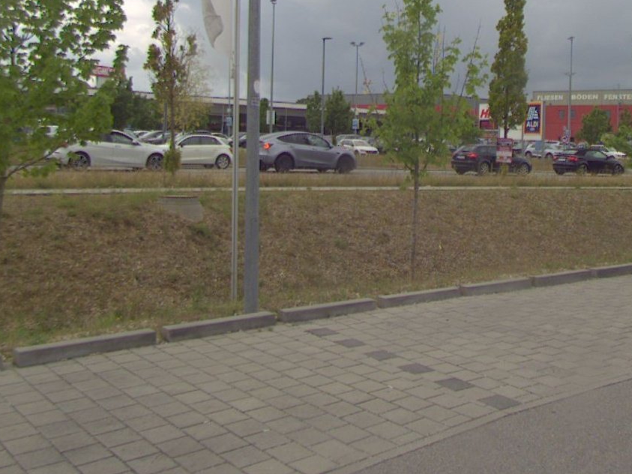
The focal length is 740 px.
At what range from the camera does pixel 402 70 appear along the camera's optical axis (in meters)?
12.8

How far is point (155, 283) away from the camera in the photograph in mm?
12161

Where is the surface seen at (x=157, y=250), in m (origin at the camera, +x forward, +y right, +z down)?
(12.70, -2.63, 0.20)

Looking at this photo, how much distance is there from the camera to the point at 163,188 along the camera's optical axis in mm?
15077

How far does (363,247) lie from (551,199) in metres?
7.80

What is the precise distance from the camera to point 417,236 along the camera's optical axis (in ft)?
53.0

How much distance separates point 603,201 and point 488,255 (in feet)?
21.4

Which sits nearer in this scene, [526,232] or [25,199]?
[25,199]

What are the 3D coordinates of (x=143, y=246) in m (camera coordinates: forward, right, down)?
(12.64, -2.85, 0.12)

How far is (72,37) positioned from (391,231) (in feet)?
28.8

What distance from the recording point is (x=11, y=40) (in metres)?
8.76

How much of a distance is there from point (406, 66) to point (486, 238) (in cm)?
587

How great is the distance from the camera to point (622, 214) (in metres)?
20.7

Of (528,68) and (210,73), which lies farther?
(210,73)

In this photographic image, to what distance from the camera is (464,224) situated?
17454mm

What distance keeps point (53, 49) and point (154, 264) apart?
14.0ft

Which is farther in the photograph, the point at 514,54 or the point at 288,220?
the point at 514,54

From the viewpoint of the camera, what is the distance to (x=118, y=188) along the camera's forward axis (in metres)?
16.9

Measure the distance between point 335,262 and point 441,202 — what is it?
16.1 feet

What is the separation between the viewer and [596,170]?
3019 cm

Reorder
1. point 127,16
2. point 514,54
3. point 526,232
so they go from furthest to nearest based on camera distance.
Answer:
point 514,54 > point 526,232 > point 127,16

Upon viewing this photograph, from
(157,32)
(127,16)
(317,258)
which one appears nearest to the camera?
(127,16)

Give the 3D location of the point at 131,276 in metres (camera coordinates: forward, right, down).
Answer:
(11.85, -2.83, 0.56)
